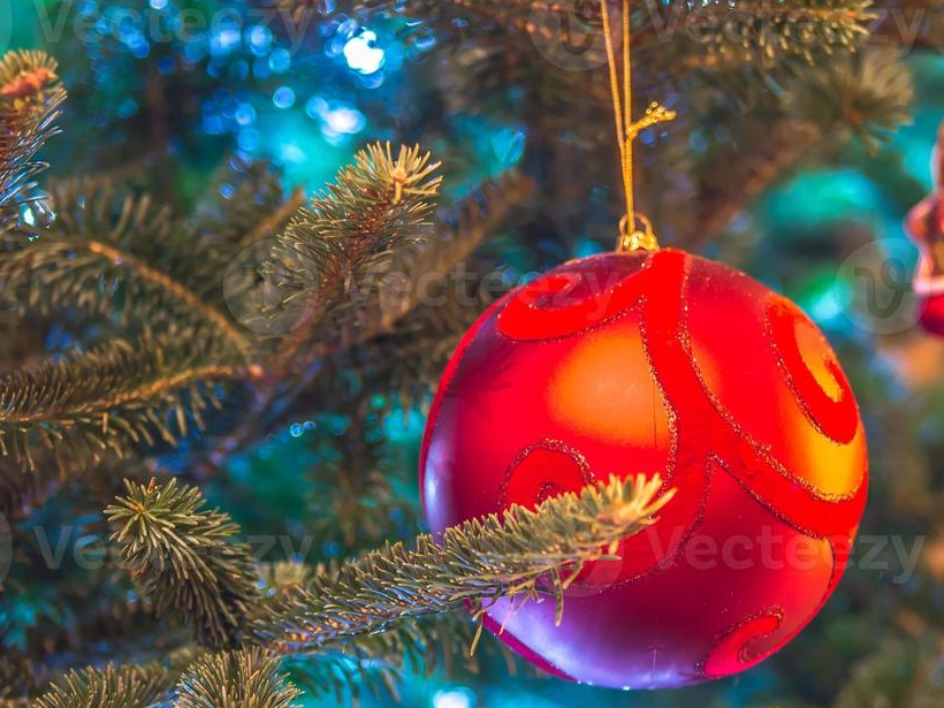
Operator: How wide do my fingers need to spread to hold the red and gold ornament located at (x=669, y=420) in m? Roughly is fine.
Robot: Roughly 0.11 m
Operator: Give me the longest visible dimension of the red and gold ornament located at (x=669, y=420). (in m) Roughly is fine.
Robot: Roughly 0.16 m
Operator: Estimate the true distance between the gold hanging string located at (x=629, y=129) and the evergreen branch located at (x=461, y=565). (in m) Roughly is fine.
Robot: Roughly 0.14 m
